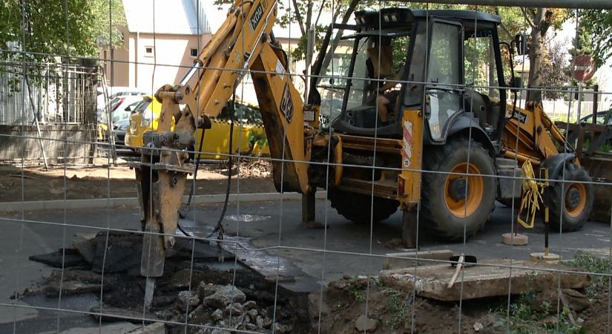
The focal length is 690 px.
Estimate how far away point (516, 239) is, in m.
8.680
